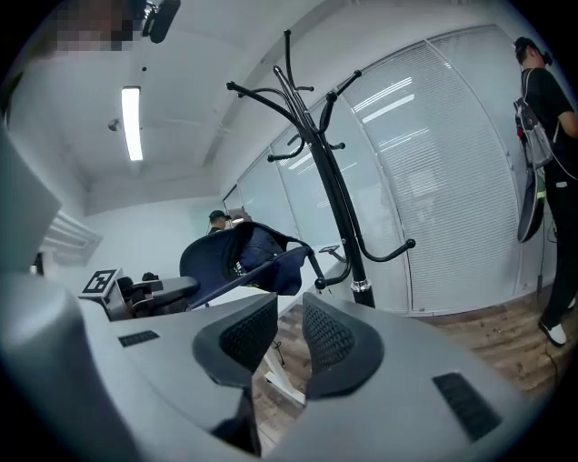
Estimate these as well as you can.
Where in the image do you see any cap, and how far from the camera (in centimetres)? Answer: (242, 254), 26 cm
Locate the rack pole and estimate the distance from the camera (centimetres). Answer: (329, 180), 29 cm
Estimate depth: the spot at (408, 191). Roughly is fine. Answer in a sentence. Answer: The spot at (408, 191) appears at a camera distance of 81 cm.
